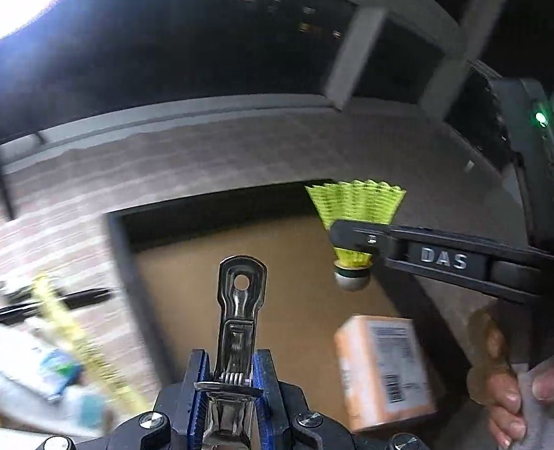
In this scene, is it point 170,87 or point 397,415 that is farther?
point 170,87

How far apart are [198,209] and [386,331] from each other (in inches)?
10.24

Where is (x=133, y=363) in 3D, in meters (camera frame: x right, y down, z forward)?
(-0.135, 0.130, 0.257)

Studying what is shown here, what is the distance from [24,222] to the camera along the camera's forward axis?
1.027ft

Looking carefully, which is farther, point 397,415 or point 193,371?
point 397,415

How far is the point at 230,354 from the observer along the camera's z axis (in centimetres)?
10.3

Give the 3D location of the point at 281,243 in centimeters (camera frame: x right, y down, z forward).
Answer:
(0.6, 2.5, 42.4)

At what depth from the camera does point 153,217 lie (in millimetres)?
333

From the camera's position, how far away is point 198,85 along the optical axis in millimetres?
593

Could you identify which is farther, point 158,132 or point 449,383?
point 158,132

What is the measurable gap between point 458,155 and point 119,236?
4.211 feet

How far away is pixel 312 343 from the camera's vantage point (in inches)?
13.03

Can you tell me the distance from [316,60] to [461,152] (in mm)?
840

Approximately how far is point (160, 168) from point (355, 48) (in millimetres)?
624

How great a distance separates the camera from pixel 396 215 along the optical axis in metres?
0.59

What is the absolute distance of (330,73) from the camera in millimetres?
814

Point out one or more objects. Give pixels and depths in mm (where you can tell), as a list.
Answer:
- box (288,257): 411 mm
- metal clip (237,334)
- orange carton (386,370): 285 mm

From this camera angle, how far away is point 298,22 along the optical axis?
624 millimetres
